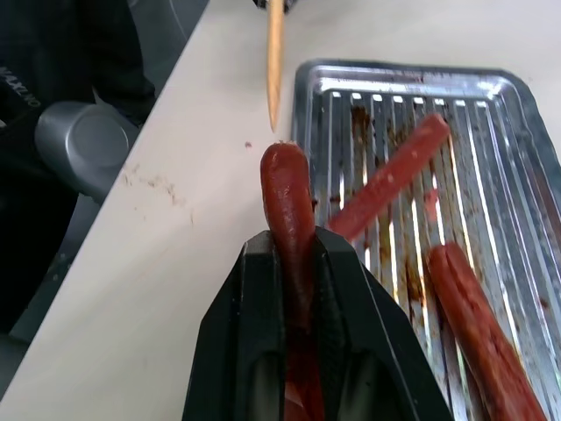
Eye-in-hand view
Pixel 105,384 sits 14.1 cm from the camera.
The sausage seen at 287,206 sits 8.5 cm from the camera.
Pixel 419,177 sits 18.5 cm from the camera.
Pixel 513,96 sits 20.5 cm from the camera.
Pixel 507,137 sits 19.6 cm from the camera.
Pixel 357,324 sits 6.0 cm from the camera.
